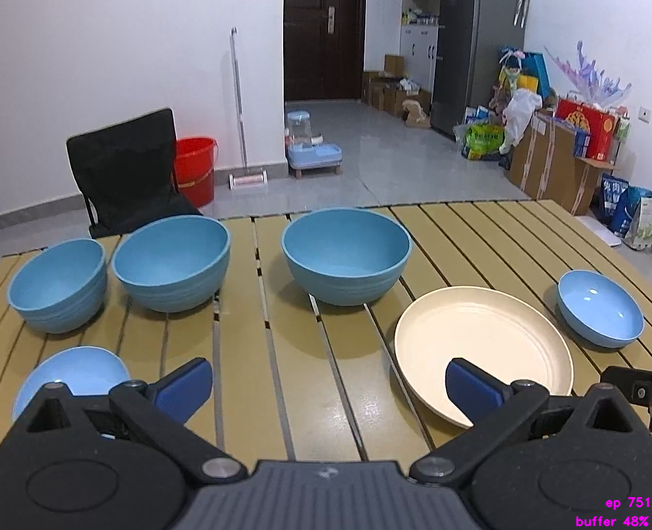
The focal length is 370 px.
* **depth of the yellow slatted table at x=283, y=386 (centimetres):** 33.2
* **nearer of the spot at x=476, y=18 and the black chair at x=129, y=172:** black chair at x=129, y=172
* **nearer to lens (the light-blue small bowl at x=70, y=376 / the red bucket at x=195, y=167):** light-blue small bowl
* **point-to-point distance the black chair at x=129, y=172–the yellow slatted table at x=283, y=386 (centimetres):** 96.9
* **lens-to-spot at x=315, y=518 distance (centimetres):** 4.7
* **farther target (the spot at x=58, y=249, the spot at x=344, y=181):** spot at x=344, y=181
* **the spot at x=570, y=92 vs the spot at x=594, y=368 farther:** spot at x=570, y=92
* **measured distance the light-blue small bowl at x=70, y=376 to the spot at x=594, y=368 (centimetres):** 58.6
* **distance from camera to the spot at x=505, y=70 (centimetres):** 210.1
